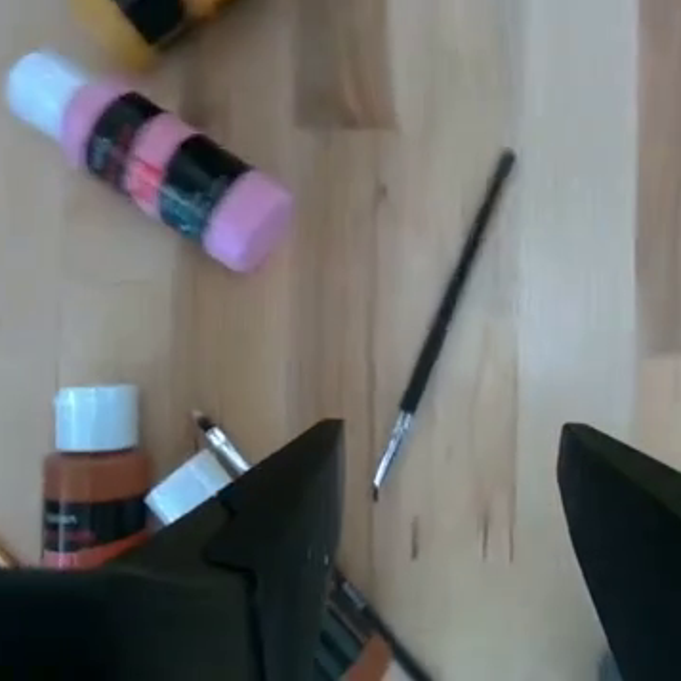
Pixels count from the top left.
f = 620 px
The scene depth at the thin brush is twenty-three centimetres.
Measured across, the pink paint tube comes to three centimetres.
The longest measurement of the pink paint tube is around eleven centimetres.
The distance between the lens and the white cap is twenty-one centimetres.
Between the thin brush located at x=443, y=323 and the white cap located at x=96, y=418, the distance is thirteen centimetres.
